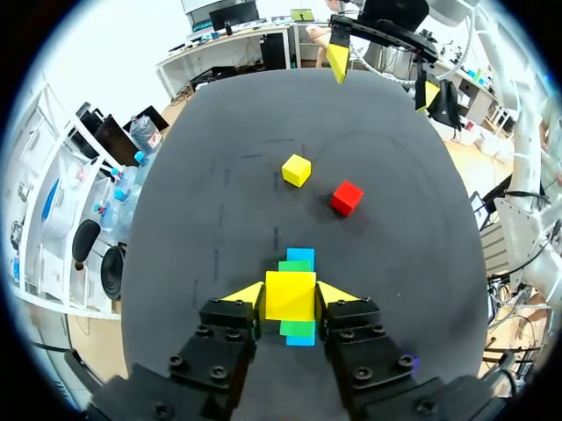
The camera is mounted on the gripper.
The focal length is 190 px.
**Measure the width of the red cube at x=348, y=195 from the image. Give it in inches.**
1.3 inches

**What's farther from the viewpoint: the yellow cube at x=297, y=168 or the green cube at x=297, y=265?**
The yellow cube

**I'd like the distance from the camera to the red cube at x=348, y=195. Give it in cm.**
22.8 centimeters

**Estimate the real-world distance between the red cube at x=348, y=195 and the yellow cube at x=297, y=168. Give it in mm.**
78 millimeters

